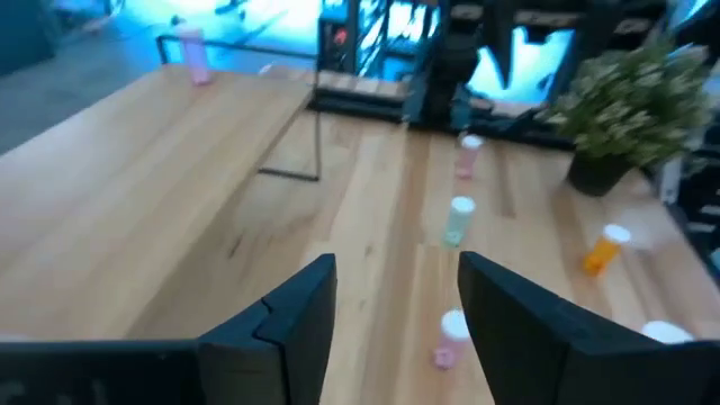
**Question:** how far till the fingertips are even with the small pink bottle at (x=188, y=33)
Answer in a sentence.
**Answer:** I'd say 329 mm.

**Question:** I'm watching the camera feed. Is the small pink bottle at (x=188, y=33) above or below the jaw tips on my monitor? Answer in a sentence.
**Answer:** In the image, the small pink bottle at (x=188, y=33) is above the jaw tips.

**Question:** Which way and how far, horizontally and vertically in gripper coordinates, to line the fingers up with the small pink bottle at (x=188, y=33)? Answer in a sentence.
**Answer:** It's 199 mm left and 97 mm up.

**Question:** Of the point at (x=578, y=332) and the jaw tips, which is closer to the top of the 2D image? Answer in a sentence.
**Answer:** The jaw tips are nearer the top of the 2D image than the point at (x=578, y=332).

